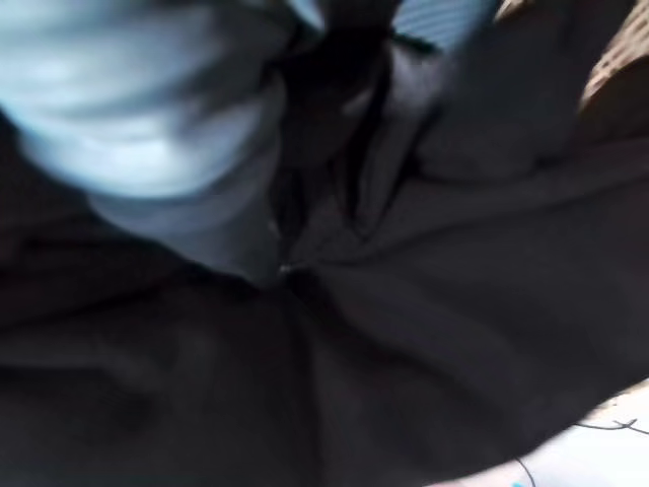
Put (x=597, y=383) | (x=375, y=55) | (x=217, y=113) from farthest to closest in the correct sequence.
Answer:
1. (x=597, y=383)
2. (x=375, y=55)
3. (x=217, y=113)

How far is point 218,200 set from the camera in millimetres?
80

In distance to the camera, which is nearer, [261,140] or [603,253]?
[261,140]

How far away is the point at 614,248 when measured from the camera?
0.433 feet

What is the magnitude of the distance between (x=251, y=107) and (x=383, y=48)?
0.045 m

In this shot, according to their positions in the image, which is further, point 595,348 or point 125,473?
point 595,348

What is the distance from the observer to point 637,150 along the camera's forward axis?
0.141m

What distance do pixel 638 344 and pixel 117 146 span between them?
0.647 ft

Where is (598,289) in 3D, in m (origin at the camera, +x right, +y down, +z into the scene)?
(0.120, 0.013, 0.132)

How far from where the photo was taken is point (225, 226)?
88 mm

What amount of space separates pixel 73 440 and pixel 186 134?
0.297 feet

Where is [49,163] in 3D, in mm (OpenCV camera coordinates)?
(-53, -19, 65)

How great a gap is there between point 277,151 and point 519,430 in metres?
0.143

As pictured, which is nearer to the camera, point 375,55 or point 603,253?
point 375,55

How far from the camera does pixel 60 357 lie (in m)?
0.091

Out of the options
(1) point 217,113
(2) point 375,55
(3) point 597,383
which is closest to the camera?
(1) point 217,113

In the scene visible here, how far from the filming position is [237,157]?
0.233 feet

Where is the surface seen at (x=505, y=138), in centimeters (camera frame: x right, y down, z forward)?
(7.5, -4.6, 12.3)

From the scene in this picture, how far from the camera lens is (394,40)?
86mm

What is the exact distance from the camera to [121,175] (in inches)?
2.65

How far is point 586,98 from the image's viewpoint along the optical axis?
5.79 inches

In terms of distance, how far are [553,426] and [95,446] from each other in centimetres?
16.6

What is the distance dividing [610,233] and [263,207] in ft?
0.473
